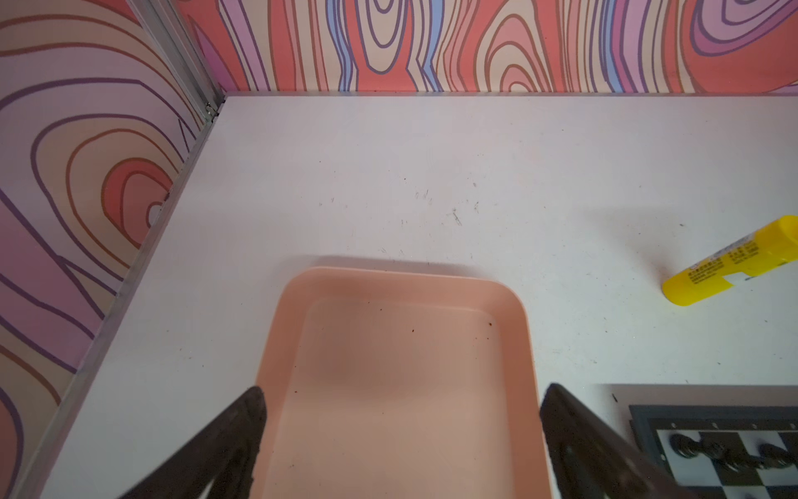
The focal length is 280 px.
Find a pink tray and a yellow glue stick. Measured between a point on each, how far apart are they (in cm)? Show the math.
Pink tray: at (397, 373), depth ~ 22.2 cm
Yellow glue stick: at (727, 265), depth ~ 21.1 cm
Offset in the image plane ~ 26.3 cm
Depth offset = 22.2 - 21.1 = 1.1 cm
Straight-line distance = sqrt(offset in the image plane**2 + depth offset**2) = sqrt(26.3**2 + 1.1**2) = 26.3 cm
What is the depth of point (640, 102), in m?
0.41
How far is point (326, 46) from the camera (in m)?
0.39
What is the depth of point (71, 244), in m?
0.26
